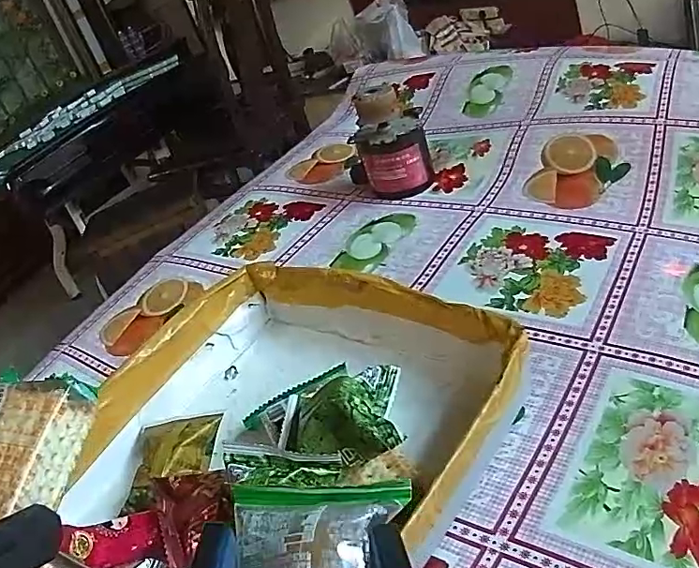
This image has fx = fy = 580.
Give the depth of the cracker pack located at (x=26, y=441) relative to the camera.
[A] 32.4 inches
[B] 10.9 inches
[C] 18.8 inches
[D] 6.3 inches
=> D
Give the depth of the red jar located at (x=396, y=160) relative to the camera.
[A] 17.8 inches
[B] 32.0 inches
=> A
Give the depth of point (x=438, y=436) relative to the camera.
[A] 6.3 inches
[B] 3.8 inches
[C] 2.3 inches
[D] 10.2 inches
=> D
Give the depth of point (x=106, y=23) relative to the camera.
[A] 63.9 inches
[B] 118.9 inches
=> B
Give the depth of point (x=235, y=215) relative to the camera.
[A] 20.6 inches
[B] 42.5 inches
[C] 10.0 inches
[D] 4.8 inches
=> A
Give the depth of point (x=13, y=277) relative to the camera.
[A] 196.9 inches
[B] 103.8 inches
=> B
